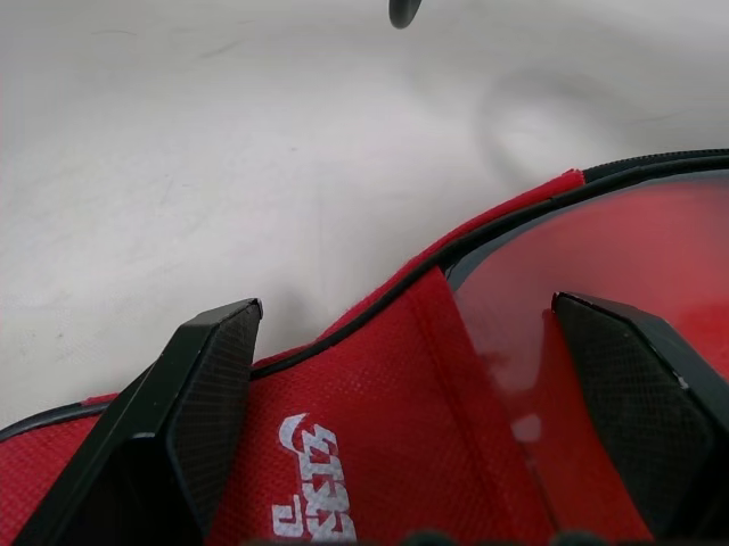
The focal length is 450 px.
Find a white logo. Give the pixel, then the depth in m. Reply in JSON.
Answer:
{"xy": [313, 495], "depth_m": 0.081}

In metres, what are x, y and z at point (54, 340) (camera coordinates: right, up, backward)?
(-0.080, -0.018, -0.117)

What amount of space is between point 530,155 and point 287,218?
0.085 m

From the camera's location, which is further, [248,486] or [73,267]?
[73,267]

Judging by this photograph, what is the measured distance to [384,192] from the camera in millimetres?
146

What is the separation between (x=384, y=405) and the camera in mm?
89

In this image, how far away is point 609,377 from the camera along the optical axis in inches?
3.09

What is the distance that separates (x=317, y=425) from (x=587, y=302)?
0.190ft

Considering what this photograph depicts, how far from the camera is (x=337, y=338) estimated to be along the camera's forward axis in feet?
0.324

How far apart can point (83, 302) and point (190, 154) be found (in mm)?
62

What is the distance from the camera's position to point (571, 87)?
17.2 centimetres

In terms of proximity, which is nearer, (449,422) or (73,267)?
(449,422)

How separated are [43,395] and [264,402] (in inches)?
2.38

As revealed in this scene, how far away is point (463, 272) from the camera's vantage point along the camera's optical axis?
0.106m

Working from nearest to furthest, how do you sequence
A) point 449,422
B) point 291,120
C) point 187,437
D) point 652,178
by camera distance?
point 187,437 < point 449,422 < point 652,178 < point 291,120

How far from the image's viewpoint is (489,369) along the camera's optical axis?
0.096 metres

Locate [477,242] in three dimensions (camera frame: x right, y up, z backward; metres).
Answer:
(0.029, 0.007, -0.108)

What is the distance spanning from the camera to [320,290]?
0.126 metres
